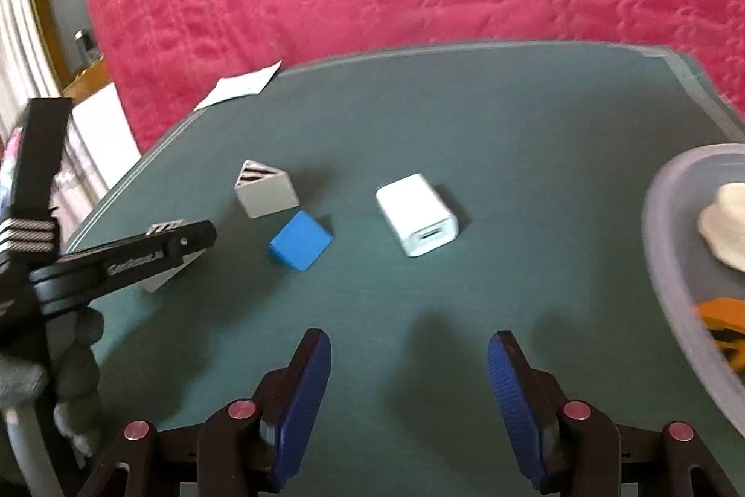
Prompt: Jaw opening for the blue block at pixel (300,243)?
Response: 3.2 centimetres, roughly.

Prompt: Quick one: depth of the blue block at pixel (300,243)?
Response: Maybe 21.9 centimetres.

